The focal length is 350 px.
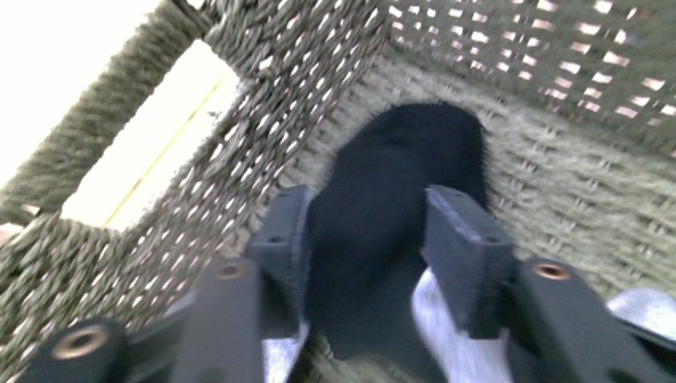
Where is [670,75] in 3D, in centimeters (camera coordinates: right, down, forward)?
(11.6, -4.0, 12.0)

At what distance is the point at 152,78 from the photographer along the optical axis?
0.116 m

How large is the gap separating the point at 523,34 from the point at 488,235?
0.116 metres

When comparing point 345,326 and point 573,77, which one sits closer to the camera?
point 345,326

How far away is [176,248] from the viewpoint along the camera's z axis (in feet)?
0.552

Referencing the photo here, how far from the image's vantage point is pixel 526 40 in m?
0.147

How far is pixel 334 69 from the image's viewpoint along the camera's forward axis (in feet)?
0.611

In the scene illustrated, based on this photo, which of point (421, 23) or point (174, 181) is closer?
point (174, 181)

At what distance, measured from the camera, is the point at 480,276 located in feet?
0.227

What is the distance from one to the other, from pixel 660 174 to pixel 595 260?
4.5 cm

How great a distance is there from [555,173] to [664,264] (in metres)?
0.050

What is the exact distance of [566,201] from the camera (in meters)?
0.150

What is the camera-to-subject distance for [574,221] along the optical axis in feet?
0.480

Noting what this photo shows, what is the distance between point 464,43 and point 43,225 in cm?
19.2

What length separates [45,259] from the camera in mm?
122

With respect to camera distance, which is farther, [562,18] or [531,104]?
[531,104]

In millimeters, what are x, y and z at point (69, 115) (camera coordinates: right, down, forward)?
(-82, -23, 105)
